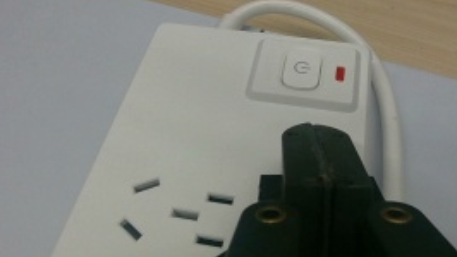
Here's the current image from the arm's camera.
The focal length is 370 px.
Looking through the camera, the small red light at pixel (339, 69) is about 13 cm away.
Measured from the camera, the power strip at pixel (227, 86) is 13 cm away.
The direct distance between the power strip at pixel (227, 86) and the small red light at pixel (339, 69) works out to 4 cm.
